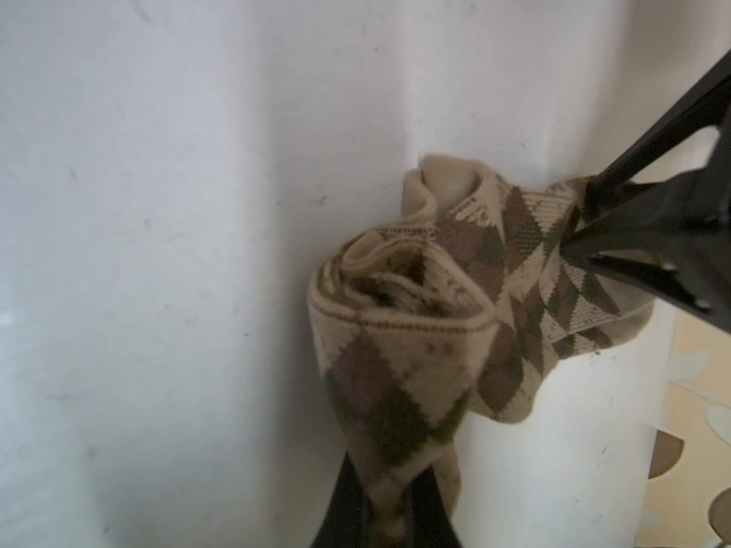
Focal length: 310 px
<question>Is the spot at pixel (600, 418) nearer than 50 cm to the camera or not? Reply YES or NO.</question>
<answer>YES.</answer>
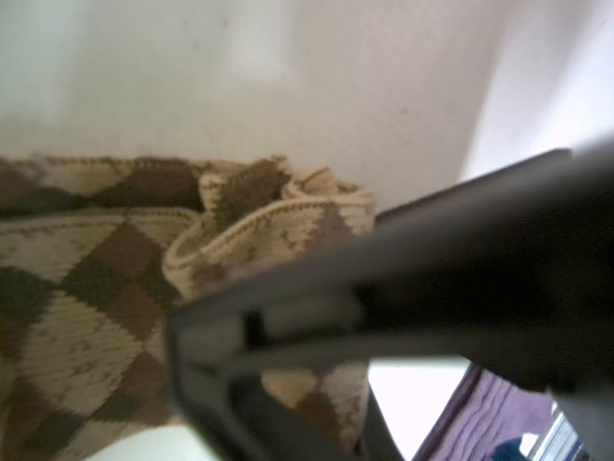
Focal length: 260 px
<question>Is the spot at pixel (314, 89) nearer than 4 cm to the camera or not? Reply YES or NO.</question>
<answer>NO.</answer>
